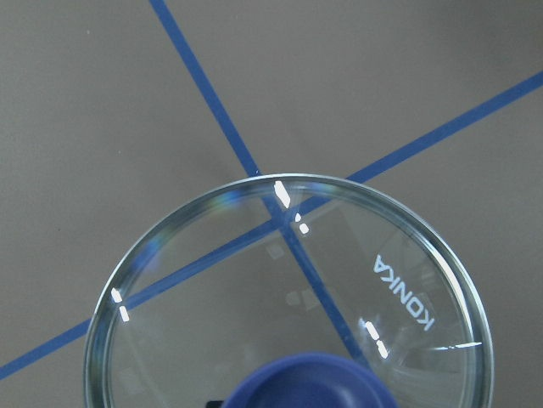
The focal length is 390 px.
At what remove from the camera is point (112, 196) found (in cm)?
32.3

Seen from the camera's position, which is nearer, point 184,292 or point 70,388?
point 184,292

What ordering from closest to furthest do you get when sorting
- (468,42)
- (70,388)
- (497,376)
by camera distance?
(468,42) < (497,376) < (70,388)

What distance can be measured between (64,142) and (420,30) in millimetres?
293

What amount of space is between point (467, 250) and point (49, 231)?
34.2 cm

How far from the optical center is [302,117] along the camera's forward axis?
307 mm

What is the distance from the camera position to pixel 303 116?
0.307m

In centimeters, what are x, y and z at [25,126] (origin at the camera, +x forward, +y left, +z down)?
(32.1, 20.1, -6.5)

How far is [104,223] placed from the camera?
32.6cm

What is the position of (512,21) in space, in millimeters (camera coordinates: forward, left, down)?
(292, -180, -137)

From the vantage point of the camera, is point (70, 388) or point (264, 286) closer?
point (264, 286)

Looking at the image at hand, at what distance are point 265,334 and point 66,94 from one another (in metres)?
0.250

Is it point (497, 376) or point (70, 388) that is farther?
point (70, 388)

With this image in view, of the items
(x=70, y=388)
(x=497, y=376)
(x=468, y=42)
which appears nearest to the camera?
(x=468, y=42)

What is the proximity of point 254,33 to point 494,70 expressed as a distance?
7.25 inches

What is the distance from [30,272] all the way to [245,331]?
191mm

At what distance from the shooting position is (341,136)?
1.008 feet

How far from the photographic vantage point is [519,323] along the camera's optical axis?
0.315m

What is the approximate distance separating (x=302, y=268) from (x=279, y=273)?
0.74 inches

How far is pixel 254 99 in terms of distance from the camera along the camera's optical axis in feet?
1.010

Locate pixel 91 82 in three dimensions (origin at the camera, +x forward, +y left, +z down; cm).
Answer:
(31.4, 14.4, -9.9)

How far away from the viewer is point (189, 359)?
31.0 cm

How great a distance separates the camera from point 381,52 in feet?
0.982
